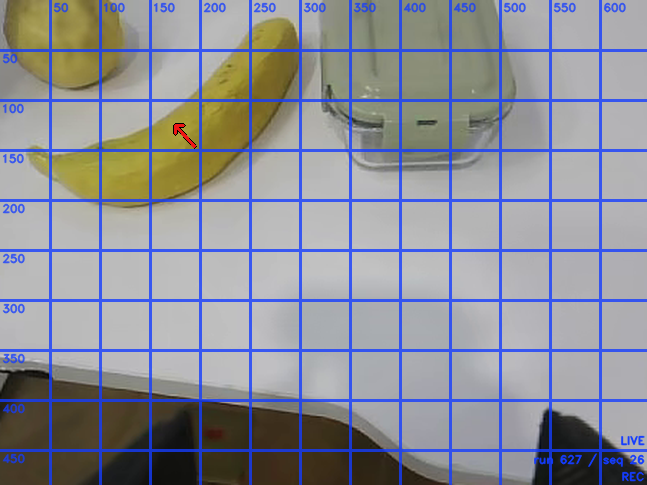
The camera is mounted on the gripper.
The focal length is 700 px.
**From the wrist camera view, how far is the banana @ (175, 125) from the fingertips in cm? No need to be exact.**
32

